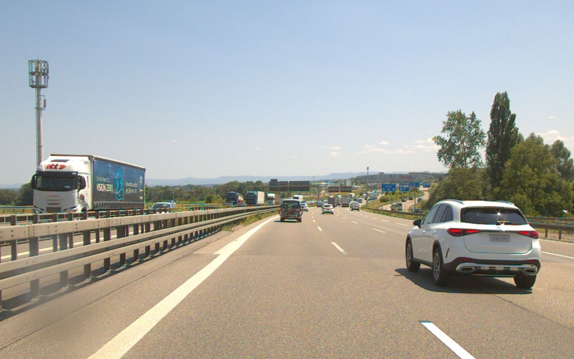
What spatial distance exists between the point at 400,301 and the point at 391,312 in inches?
46.2

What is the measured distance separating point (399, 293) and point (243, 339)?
15.6 feet

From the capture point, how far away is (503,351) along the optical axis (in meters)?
6.90

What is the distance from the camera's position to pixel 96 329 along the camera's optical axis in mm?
7845

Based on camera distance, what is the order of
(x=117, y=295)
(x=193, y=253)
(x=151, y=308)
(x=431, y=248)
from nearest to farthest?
1. (x=151, y=308)
2. (x=117, y=295)
3. (x=431, y=248)
4. (x=193, y=253)

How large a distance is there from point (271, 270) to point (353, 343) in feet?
25.7

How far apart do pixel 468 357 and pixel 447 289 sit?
218 inches

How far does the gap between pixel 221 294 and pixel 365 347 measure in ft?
14.3

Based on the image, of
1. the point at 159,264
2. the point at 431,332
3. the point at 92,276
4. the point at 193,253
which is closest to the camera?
the point at 431,332

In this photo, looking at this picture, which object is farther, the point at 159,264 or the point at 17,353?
the point at 159,264

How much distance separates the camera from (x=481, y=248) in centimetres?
1073

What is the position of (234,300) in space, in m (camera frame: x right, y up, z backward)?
(-0.82, -1.80, -10.25)

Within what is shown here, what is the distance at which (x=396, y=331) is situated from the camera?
25.8 ft

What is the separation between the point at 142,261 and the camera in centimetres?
1664

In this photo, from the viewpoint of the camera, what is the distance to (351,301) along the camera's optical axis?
1026cm

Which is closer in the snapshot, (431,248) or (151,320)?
(151,320)

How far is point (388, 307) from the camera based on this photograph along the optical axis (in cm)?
976

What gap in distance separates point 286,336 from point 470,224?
4.98m

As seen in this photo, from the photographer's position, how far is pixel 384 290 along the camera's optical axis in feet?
38.3

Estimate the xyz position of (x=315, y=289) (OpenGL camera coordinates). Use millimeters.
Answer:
(506, -1866, -11642)

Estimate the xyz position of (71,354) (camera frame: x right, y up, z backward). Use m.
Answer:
(-2.13, -1.65, -6.48)

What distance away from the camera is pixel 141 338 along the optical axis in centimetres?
741

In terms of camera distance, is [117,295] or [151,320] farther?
[117,295]
